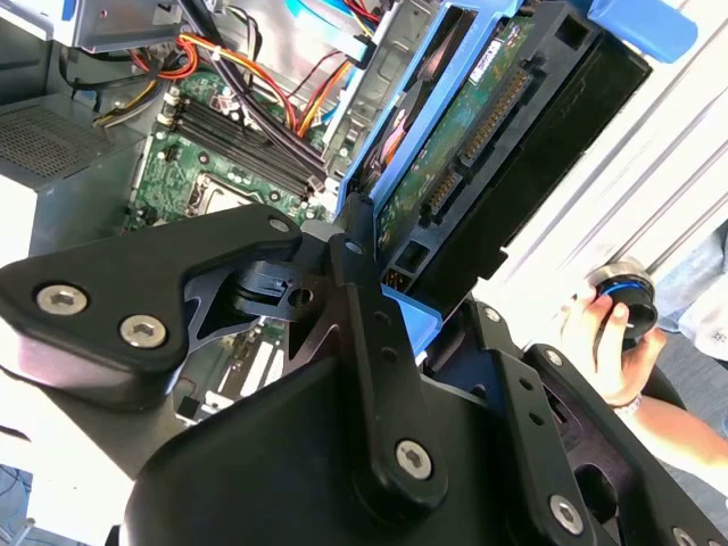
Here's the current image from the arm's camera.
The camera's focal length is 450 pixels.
Camera-to-disk @ <478, 148> range?
Options: 10.9 centimeters | 20.3 centimeters
Answer: 10.9 centimeters
Find the depth of the spot at <347, 413>.
Options: 7.3 centimeters | 14.9 centimeters
Answer: 7.3 centimeters
Which one's further back, the spot at <702, 74> or the spot at <454, 180>?
Options: the spot at <454, 180> | the spot at <702, 74>
Answer: the spot at <702, 74>
Does the camera see the spot at <536, 415> at a greater distance than the spot at <303, 272>?
Options: No | Yes
Answer: No
Tell me how far it is between the disk @ <478, 148> and the spot at <454, 180>.
Answer: 1.0 centimeters
How far from the camera would you say the spot at <607, 163> is?
Options: 41.7 centimeters | 130.8 centimeters | 73.8 centimeters
Answer: 41.7 centimeters
What's the distance to the spot at <291, 205> from the camera position?
Options: 63.8 centimeters | 44.5 centimeters
Answer: 44.5 centimeters
